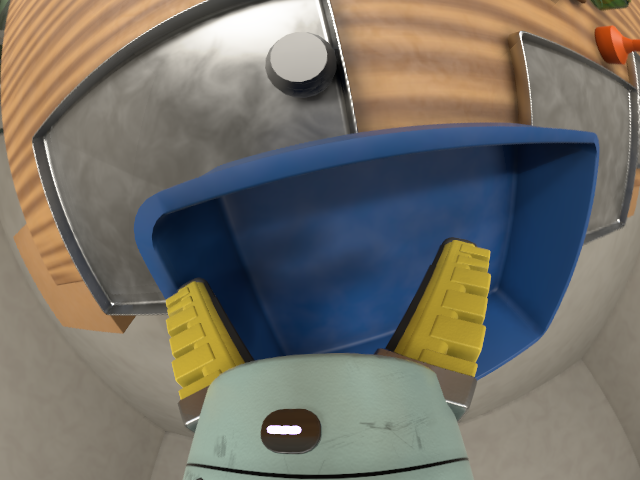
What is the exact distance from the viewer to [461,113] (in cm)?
22.9

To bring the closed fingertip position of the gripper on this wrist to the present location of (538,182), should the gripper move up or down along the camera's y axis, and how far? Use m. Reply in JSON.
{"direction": "up", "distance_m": 0.095}

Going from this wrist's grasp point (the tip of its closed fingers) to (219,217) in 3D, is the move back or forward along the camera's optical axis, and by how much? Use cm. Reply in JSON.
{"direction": "forward", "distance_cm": 9.0}

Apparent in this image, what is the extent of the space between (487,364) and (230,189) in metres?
0.342

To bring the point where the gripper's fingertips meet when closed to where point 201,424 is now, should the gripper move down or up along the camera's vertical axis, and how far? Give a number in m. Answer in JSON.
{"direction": "down", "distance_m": 0.017}

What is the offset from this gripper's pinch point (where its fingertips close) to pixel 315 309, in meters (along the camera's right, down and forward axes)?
(-0.007, 0.062, 0.172)

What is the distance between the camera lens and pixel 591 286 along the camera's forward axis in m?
1.450

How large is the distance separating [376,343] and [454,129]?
301 mm

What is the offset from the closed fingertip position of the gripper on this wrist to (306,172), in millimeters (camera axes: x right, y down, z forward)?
(-7, -50, -19)

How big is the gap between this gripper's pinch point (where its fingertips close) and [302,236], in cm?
13.2

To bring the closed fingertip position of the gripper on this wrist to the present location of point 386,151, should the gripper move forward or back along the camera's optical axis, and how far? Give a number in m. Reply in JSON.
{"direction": "back", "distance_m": 0.019}

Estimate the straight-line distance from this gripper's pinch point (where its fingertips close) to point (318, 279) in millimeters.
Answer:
155

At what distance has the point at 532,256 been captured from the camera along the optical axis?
0.816 ft

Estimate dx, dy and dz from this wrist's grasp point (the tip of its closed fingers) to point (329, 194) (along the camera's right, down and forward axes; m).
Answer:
(0.007, -0.066, 0.114)

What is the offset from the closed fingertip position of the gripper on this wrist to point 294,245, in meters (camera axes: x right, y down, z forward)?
(-0.028, -0.017, 0.131)

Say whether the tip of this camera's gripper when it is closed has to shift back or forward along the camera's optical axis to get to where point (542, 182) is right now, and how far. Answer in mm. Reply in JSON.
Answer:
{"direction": "forward", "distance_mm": 90}

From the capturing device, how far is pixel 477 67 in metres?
0.199

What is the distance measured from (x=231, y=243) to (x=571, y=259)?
15.36 inches

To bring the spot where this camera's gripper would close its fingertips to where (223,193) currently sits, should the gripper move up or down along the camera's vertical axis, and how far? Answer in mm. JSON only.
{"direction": "up", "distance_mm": 42}

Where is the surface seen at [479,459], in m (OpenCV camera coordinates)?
(2.380, 3.275, 1.986)
